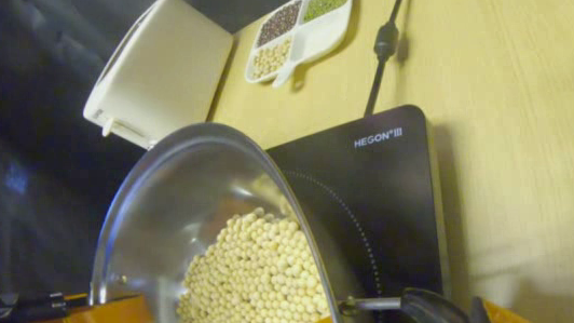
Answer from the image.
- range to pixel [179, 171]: 259 millimetres
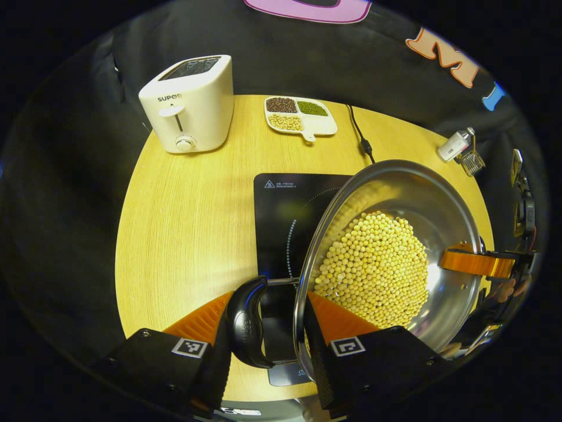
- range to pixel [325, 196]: 250 millimetres
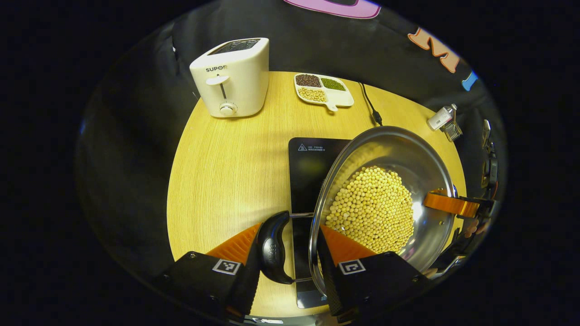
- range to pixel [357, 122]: 305 millimetres
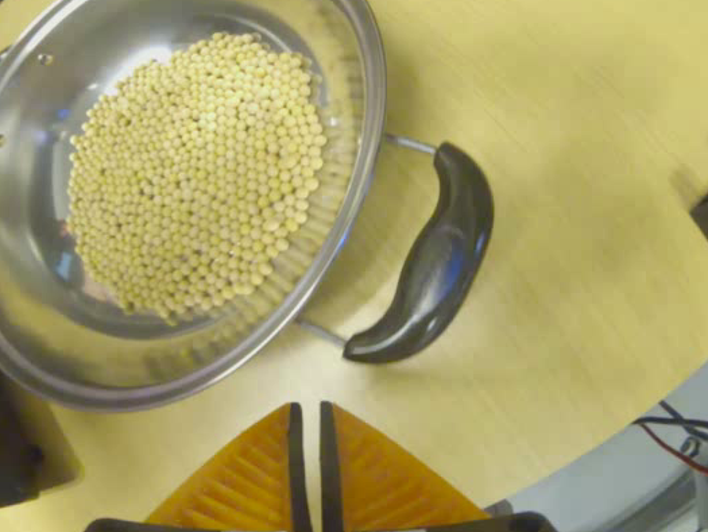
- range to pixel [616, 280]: 186 millimetres
